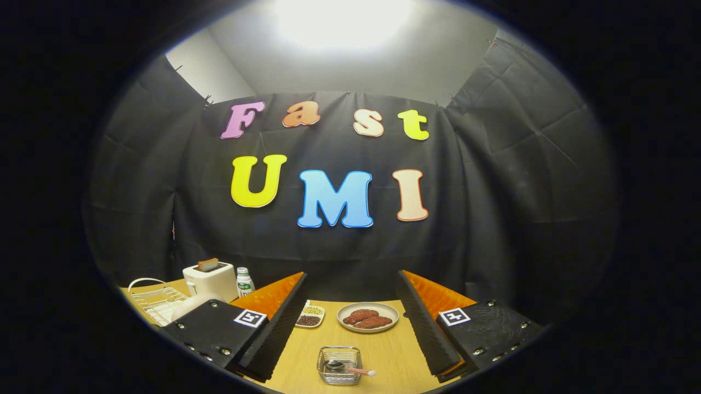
The small bottle at column 243, row 282 has a depth from the camera of 40.8 centimetres.
Pixel column 319, row 297 lies at a distance from the small bottle at column 243, row 282 of about 41.5 centimetres.
From the viewpoint of this photo, pixel column 319, row 297 is 71.3 centimetres away.
The estimated distance from pixel column 489, row 277 to pixel column 417, row 79 is 203.9 centimetres.
Pixel column 467, row 274 is at a depth of 71.7 centimetres.
Measured from the camera, pixel column 417, row 79 is 134.6 centimetres away.
In this image, the depth of pixel column 279, row 240 is roughly 74.3 centimetres.
The depth of pixel column 489, row 277 is 57.9 centimetres.
